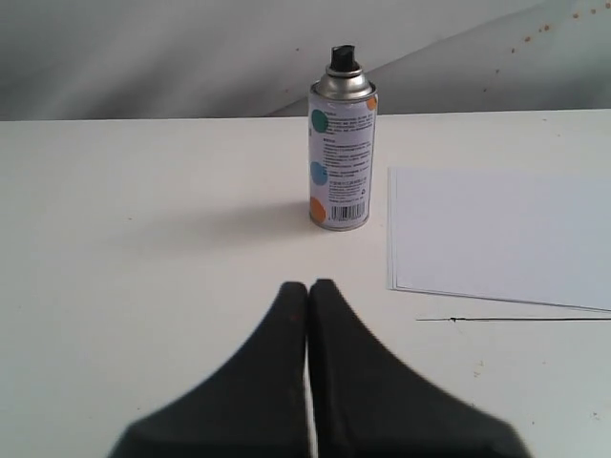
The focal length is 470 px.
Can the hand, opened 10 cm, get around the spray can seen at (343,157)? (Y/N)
Y
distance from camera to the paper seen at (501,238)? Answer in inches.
17.4 in
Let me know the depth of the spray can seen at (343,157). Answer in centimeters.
40.9 cm
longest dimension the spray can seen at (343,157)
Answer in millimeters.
170 mm
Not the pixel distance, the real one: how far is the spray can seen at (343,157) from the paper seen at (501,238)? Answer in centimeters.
17.0 cm
